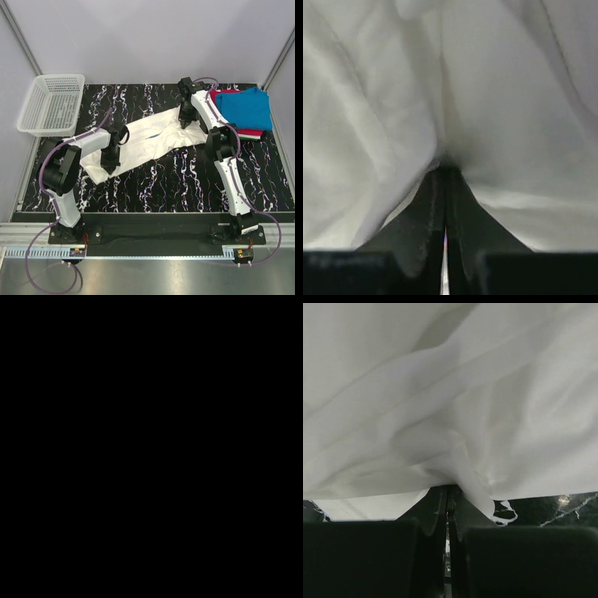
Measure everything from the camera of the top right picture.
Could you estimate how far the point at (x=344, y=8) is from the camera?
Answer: 11.0 centimeters
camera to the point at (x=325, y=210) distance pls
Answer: 15.0 centimeters
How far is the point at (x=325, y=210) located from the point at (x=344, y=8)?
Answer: 7.3 centimeters
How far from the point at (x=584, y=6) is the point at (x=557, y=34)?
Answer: 1.0 centimeters
